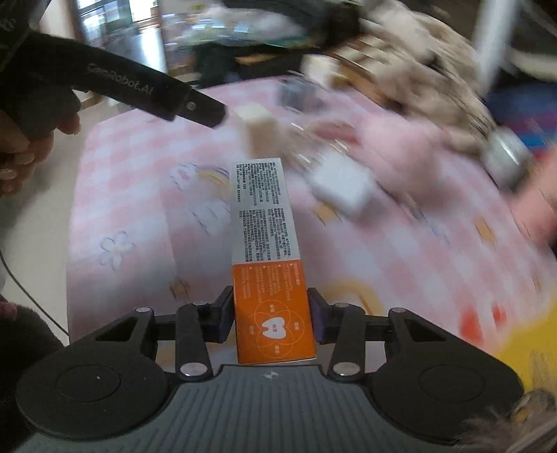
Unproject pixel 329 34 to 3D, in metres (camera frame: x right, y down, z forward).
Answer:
(0.129, -0.414, 0.421)

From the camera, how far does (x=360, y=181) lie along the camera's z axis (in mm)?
218

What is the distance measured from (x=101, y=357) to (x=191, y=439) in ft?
0.12

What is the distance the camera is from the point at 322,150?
0.29 metres

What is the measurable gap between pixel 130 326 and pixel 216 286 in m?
0.12

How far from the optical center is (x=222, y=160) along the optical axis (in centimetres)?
27.9

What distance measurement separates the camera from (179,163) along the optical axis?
27.6 cm

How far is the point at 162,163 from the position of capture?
0.28 metres

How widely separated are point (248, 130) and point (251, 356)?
0.646 feet

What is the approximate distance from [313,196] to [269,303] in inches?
6.09

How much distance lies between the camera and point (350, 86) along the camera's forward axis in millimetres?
402

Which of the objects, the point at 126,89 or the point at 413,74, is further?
the point at 413,74

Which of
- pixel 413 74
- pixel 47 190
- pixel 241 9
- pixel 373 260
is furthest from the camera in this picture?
pixel 47 190

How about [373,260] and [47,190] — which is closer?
[373,260]

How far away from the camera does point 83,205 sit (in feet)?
0.80

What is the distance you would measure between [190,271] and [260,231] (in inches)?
3.65

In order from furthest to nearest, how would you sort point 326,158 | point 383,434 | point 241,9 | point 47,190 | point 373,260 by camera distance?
point 47,190 > point 241,9 > point 326,158 > point 373,260 > point 383,434

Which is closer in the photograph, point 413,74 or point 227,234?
point 227,234

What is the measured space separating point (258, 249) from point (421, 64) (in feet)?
1.28

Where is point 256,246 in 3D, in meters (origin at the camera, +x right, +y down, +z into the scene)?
(-0.006, 0.008, 0.136)

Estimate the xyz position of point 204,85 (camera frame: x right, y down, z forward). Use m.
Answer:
(-0.132, -0.301, 0.463)

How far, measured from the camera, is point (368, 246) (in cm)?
22.0

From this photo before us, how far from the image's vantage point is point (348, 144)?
30.1cm
